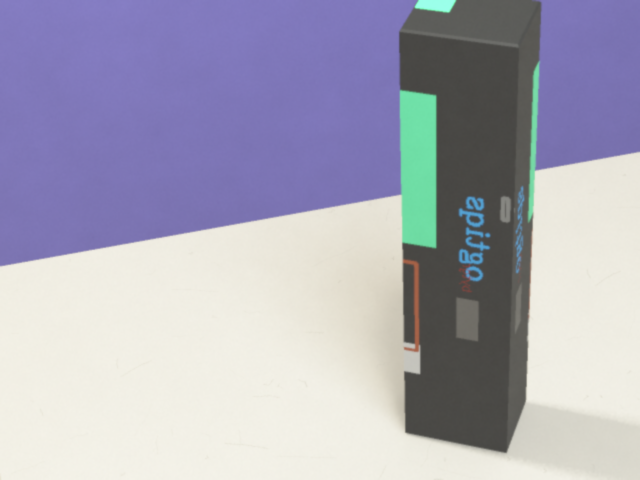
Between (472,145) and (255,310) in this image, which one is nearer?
(472,145)

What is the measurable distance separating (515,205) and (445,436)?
0.12m

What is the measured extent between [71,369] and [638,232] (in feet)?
0.90

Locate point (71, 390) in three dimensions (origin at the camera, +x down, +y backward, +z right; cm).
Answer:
(6.5, -75.8, -10.7)

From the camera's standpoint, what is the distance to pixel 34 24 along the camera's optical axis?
108.8cm

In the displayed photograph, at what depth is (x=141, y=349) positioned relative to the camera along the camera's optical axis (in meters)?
0.78

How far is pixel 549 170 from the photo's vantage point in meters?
0.88

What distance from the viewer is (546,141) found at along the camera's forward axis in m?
1.24

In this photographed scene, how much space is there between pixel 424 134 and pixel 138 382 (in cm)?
19.7

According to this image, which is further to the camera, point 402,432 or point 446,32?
point 402,432

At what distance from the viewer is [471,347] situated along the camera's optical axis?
688mm

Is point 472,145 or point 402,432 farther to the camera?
point 402,432

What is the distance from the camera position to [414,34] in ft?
2.01

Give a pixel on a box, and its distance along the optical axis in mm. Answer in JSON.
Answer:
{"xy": [467, 215], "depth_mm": 651}

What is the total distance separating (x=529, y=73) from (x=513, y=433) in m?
0.17

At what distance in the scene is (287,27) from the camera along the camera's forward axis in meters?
1.13

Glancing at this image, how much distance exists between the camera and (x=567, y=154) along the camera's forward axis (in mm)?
1250

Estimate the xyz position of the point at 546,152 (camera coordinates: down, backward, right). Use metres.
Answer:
(-0.062, -1.244, 0.160)
